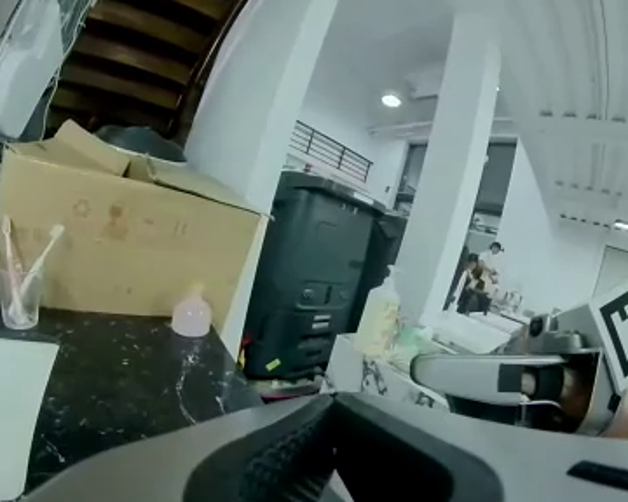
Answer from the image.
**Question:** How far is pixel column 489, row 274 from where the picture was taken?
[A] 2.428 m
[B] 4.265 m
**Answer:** [B]

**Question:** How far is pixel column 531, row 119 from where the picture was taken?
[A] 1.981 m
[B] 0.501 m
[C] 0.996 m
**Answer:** [A]

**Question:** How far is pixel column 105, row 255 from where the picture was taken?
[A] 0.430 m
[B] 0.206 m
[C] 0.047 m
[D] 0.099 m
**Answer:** [A]

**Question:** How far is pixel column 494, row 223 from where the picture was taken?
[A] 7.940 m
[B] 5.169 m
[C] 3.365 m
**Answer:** [B]

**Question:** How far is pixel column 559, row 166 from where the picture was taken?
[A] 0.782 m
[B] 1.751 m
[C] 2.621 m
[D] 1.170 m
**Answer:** [C]

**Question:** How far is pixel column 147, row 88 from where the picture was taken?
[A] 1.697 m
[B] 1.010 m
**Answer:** [A]

